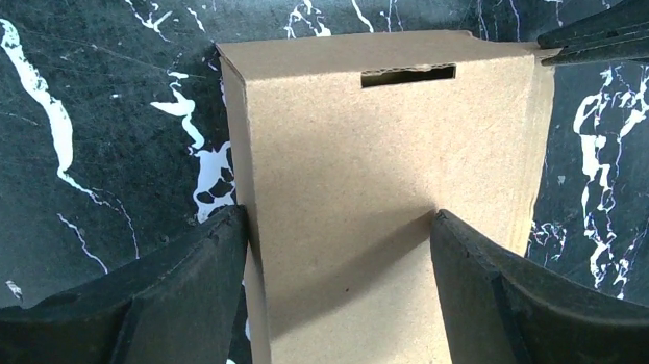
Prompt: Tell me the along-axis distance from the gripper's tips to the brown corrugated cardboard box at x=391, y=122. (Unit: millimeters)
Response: 8 mm

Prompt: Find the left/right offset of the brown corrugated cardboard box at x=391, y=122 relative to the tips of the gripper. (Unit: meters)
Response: 0.015 m right

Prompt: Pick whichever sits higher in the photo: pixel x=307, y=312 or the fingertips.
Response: the fingertips

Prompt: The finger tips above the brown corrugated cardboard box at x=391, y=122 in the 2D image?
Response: no

